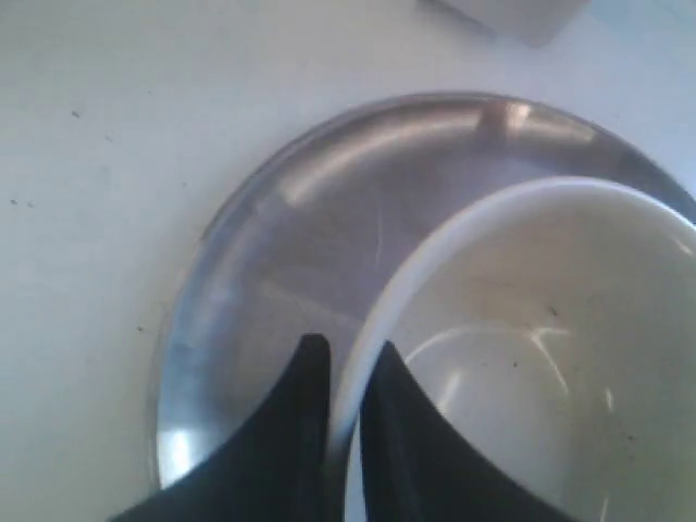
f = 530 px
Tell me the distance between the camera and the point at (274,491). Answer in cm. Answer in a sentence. In camera coordinates, the point at (274,491) has a depth of 6.4cm.
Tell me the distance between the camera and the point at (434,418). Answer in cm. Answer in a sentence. In camera coordinates, the point at (434,418) has a depth of 8.6cm.
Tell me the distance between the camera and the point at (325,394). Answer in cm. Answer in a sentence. In camera coordinates, the point at (325,394) has a depth of 9.5cm.
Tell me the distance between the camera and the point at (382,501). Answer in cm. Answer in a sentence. In camera coordinates, the point at (382,501) has a depth of 8.0cm.
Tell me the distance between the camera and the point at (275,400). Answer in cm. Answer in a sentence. In camera coordinates, the point at (275,400) has a depth of 8.8cm.
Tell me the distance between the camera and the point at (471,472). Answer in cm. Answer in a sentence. In camera coordinates, the point at (471,472) has a depth of 7.1cm.
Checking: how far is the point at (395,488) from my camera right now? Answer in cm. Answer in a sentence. The distance between the camera and the point at (395,488) comes out to 6.6cm.
